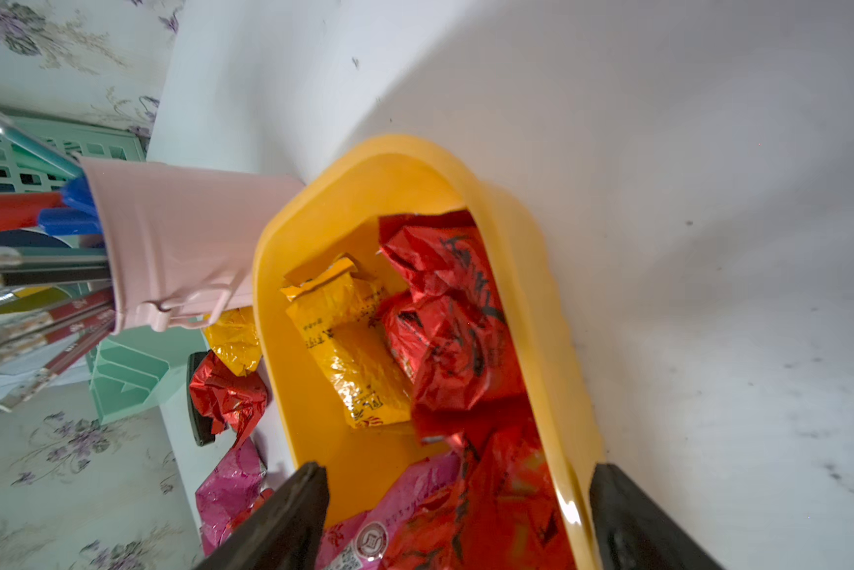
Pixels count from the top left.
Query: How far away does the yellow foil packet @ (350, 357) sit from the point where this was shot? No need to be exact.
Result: 7 inches.
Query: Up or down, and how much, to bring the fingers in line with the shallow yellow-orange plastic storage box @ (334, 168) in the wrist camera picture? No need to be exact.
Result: Up by 3 inches.
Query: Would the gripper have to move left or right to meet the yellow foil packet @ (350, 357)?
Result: Left.
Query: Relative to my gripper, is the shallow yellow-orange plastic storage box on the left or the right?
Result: Left.
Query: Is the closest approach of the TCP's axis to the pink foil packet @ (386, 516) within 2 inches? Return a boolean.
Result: False
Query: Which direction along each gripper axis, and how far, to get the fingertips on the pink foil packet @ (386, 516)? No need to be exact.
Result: Left by 1 inch; down by 3 inches; forward by 1 inch.
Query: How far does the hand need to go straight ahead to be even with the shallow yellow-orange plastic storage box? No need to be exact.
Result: 3 inches.
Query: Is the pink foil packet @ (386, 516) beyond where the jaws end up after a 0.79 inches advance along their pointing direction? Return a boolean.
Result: True
